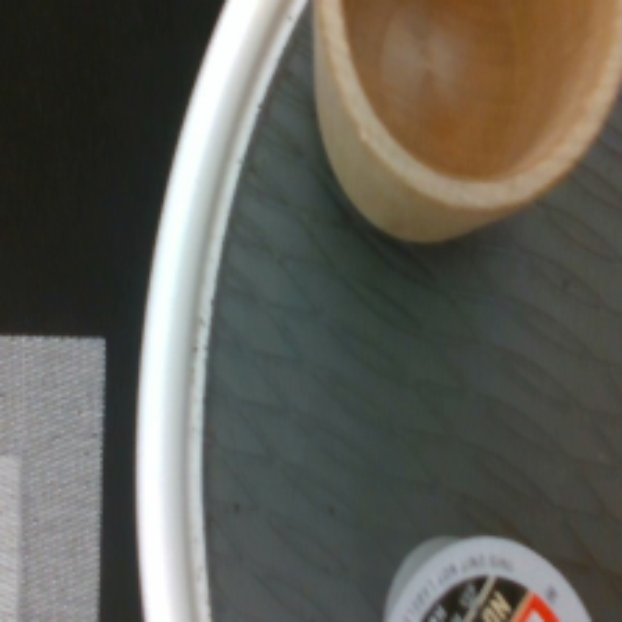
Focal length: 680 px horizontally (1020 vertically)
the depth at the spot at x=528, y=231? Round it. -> 0.20 m
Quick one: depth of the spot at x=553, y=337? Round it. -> 0.20 m
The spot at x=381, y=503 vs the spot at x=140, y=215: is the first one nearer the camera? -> yes
